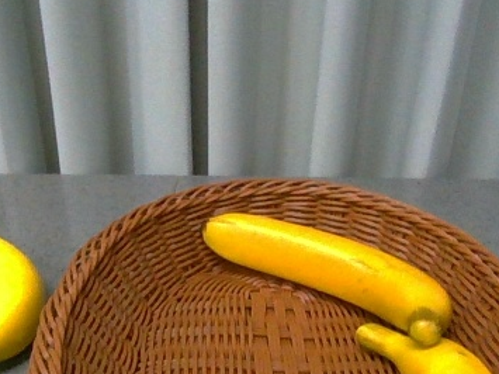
To put the short banana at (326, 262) at the image centre by sliding the object itself, should it move right or left?
Left.

For someone standing in front of the camera and facing it, is the short banana to their left or right?
Left.

